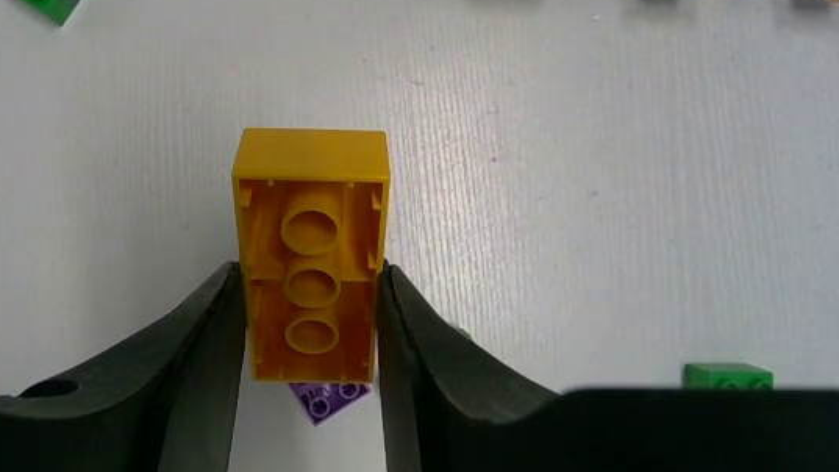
In a depth map from this camera where larger values mean farther, would the orange-yellow lego near 313,186 have a larger value than the purple lego near 324,400?
No.
If the photo were rotated 90 degrees clockwise, which would be further left: the orange-yellow lego near 313,186 or the purple lego near 324,400?
The purple lego.
